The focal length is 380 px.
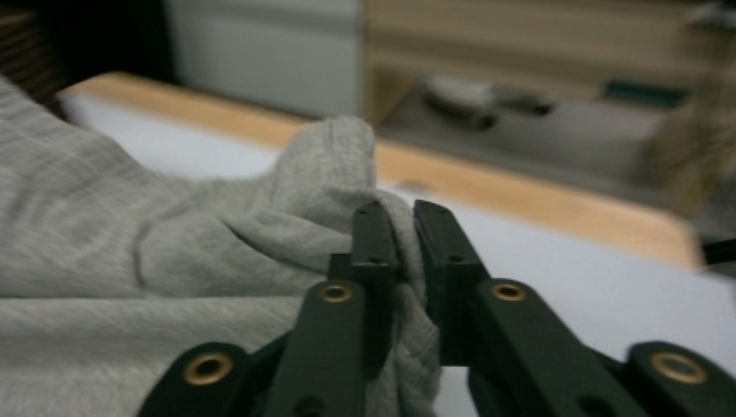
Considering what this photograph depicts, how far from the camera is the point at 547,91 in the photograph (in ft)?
4.069

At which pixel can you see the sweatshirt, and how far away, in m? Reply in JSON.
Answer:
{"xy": [131, 252], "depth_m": 0.175}

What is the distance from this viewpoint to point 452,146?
156.0 centimetres

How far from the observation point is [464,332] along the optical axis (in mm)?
80

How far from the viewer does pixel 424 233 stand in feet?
0.309

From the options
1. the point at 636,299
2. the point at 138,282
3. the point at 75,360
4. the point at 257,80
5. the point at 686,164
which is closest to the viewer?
the point at 75,360

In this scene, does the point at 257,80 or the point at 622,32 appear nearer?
the point at 622,32

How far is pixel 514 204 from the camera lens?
14.44 inches

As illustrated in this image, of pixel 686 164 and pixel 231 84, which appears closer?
pixel 686 164

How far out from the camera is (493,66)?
1.268 metres

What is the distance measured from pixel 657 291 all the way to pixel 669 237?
10.0 centimetres

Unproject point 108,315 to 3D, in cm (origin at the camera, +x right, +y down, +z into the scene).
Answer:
(-10.3, 4.2, 14.9)

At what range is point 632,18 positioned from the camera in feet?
3.442

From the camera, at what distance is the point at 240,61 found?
160.2cm

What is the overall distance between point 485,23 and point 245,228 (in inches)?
50.31

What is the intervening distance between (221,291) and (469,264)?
0.397 feet

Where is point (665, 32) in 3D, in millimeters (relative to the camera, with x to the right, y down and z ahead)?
(830, -492, 1037)

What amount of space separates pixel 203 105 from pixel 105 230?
1.221 ft
